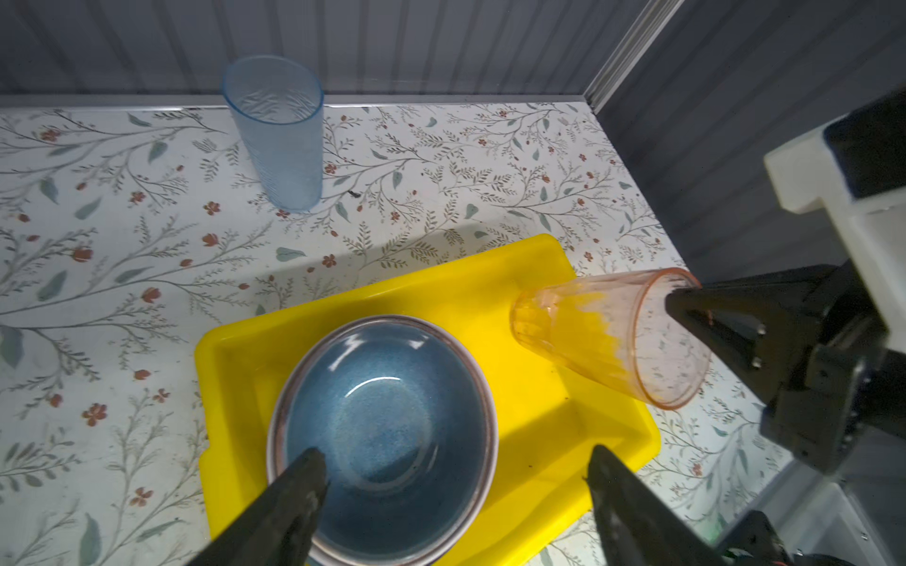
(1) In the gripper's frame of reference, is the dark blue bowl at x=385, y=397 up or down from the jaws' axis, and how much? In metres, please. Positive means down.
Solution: 0.115
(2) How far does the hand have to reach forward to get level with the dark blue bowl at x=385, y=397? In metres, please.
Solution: 0.141
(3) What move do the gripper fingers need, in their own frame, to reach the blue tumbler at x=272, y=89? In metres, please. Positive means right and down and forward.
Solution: (-0.181, -0.108, 0.313)
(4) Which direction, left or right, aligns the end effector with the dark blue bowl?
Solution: left
